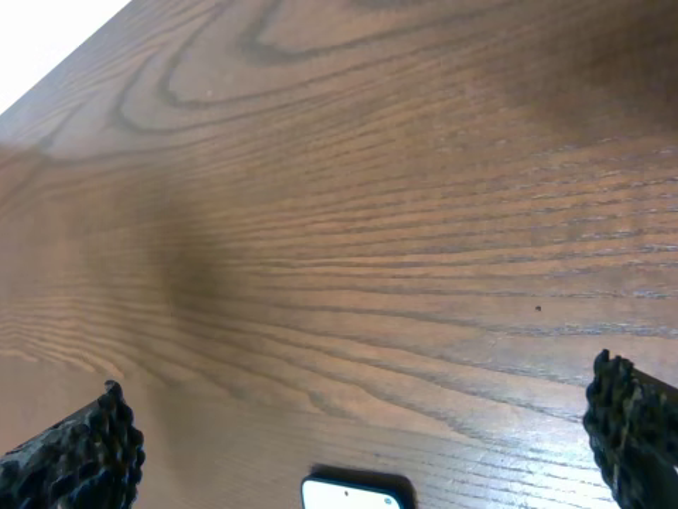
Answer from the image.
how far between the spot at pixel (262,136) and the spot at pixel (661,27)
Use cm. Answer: Just about 22.2 cm.
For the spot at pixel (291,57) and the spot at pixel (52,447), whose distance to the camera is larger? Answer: Farther: the spot at pixel (291,57)
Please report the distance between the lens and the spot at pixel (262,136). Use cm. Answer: Its depth is about 30.8 cm.
